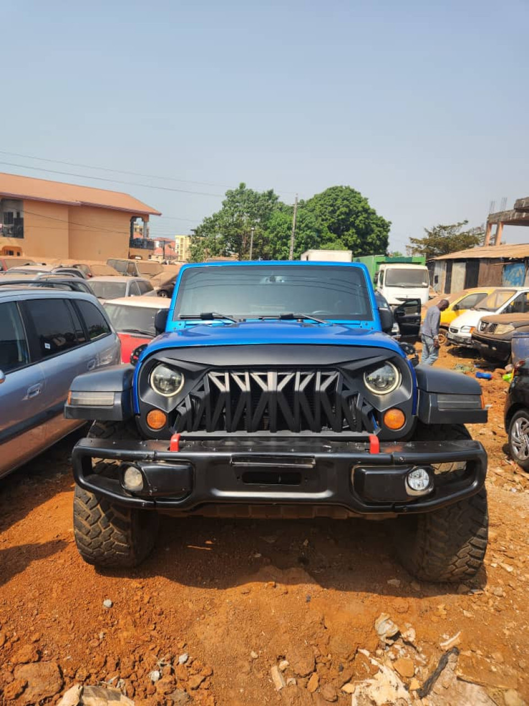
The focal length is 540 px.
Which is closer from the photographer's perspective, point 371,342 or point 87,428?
point 371,342

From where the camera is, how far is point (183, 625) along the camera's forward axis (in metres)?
2.81

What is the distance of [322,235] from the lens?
53.9 metres

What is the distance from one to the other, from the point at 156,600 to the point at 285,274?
2450 millimetres

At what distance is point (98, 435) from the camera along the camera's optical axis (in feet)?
9.78

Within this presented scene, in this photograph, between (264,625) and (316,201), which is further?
(316,201)

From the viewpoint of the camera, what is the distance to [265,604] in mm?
2979

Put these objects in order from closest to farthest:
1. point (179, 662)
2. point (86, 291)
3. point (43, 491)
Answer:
point (179, 662) < point (43, 491) < point (86, 291)

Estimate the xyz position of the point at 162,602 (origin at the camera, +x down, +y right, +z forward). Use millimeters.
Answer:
(1375, -562, 2994)

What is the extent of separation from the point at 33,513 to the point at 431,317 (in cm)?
927

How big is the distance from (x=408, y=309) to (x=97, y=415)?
16.8 feet

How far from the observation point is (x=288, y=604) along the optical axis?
9.78 feet

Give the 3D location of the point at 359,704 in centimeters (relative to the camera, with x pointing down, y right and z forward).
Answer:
(152, 41, 235)

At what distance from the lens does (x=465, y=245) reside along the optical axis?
4291 centimetres

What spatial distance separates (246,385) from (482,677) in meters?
1.73

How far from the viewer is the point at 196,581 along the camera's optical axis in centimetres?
319

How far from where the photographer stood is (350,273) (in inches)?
166

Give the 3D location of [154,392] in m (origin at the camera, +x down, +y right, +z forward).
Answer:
(0.21, -0.58, 2.84)

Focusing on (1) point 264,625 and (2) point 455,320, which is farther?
(2) point 455,320

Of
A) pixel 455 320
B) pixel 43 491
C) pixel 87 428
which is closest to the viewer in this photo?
pixel 43 491

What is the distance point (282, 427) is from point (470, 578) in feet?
4.72

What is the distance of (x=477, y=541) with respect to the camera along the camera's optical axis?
2.99 meters

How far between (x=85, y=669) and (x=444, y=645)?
174 cm
